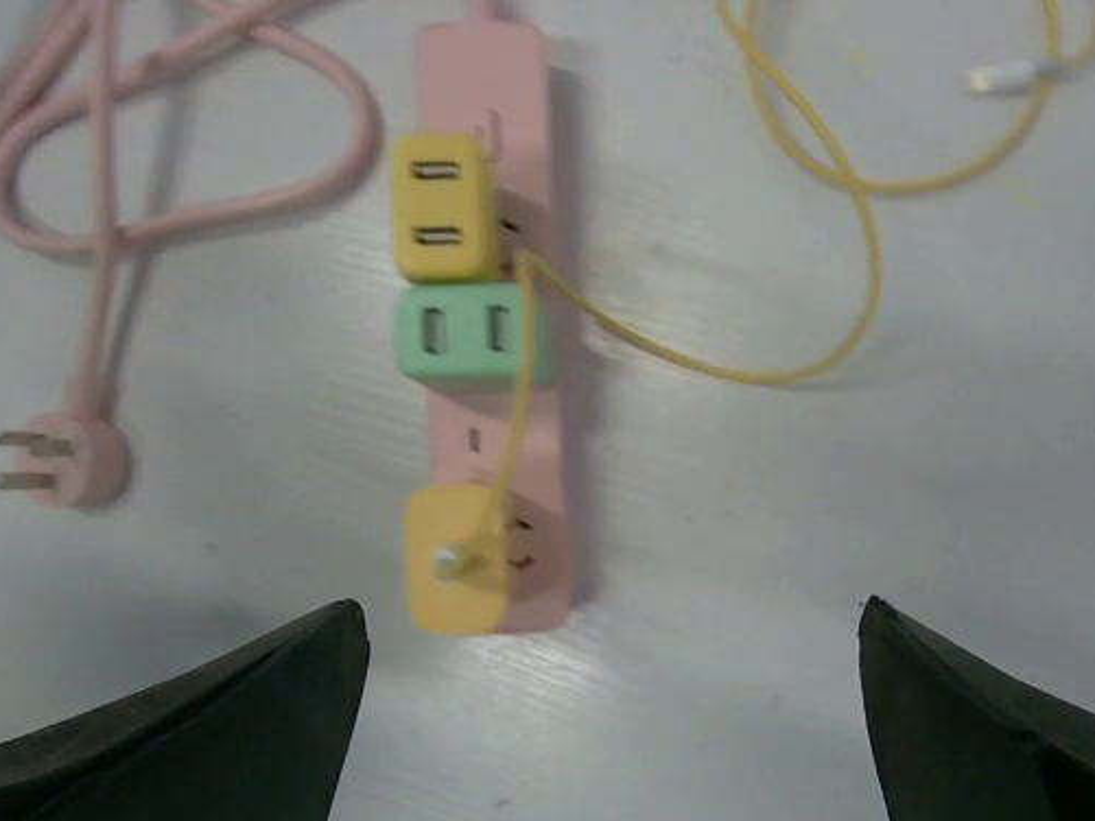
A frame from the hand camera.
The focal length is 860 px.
Input: To pick up the yellow plug @ (442, 184), how wide is it across?
Output: 2.8 centimeters
Input: Please tell me how long the yellow plug @ (442, 184) is.
Output: 3.9 centimeters
Input: Which one's nearer, the yellow plug @ (442, 184) or the pink power strip @ (481, 66)?
Output: The yellow plug
